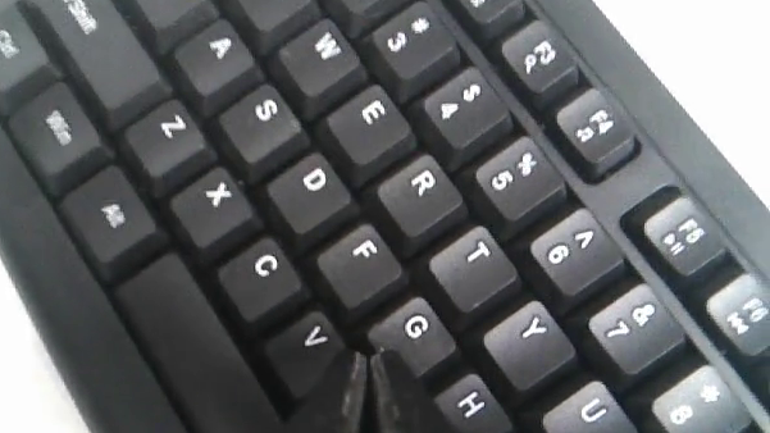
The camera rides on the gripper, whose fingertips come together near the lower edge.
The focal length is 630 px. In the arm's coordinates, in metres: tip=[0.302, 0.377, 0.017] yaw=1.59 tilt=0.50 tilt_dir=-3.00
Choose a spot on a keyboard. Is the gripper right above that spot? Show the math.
Keyboard: at (238, 177)
Going straight down, the gripper lands at: (369, 424)
Offset right in the picture: about -0.029 m
Offset up in the picture: about 0.053 m
Picture right, in the arm's axes = (cos(yaw), sin(yaw)) = (cos(1.59), sin(1.59)) = (-0.019, 1.000)
Picture up, in the arm's axes = (-sin(yaw), cos(yaw)) = (-1.000, -0.019)
Move = offset right * picture right + offset up * picture up = -0.029 * (-0.019, 1.000) + 0.053 * (-1.000, -0.019) = (-0.052, -0.030) m
Goal = tip + move = (0.302, 0.377) + (-0.052, -0.030) = (0.250, 0.347) m
Length of the move = sqrt((-0.052)^2 + (-0.030)^2) = 0.060 m
Lined up (within 0.02 m)? 0.060 >= 0.02, so no
